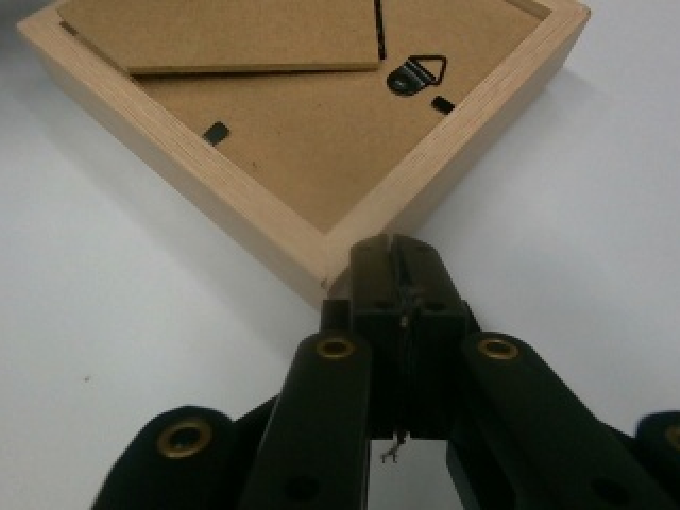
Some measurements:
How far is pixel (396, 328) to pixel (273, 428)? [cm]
approx. 2.7 cm
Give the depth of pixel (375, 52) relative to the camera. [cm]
approx. 12.4 cm
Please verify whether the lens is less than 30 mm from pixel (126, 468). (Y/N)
N
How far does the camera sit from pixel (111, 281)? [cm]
approx. 13.1 cm
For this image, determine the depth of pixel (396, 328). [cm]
approx. 7.4 cm
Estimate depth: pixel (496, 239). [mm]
approx. 138 mm
